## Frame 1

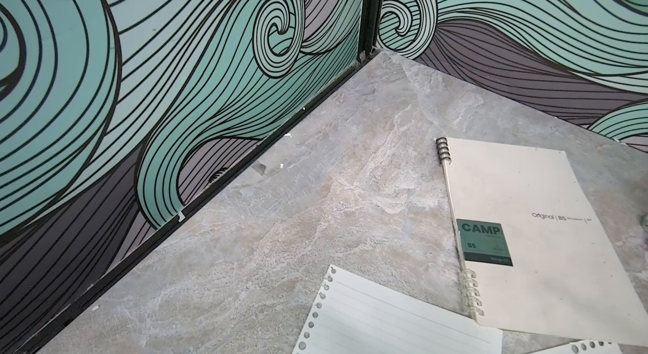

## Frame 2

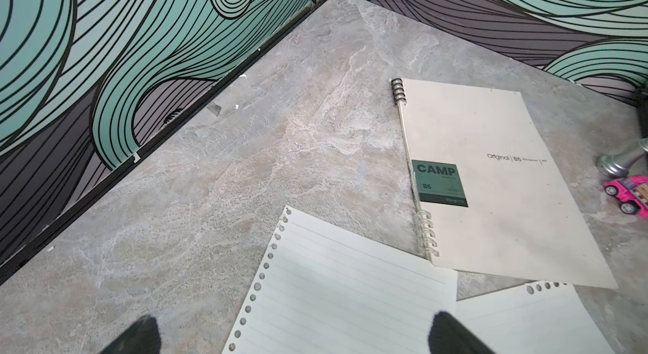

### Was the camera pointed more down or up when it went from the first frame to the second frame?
down

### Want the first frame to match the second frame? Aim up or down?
down

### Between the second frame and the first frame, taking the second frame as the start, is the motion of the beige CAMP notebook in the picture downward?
yes

